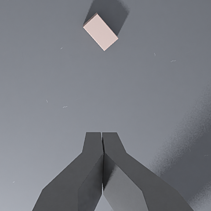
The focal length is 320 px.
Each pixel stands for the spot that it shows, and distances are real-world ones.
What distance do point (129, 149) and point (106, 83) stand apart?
0.373 feet

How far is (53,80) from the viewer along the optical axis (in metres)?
0.437

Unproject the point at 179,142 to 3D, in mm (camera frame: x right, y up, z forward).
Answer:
(111, -56, 492)

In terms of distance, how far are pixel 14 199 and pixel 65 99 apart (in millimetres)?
197

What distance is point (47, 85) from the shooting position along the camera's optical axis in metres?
0.439

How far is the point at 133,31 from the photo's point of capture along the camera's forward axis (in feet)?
1.384

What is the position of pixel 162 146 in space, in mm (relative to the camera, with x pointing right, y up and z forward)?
(85, -62, 492)

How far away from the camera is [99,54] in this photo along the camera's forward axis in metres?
0.429

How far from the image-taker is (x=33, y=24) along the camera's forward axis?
0.406m

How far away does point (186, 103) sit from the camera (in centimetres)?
46.8

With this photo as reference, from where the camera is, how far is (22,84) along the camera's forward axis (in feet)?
1.428

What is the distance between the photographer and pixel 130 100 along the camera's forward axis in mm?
459

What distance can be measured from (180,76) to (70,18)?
17.2 centimetres

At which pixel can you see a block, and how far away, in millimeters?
[100,31], 403 millimeters
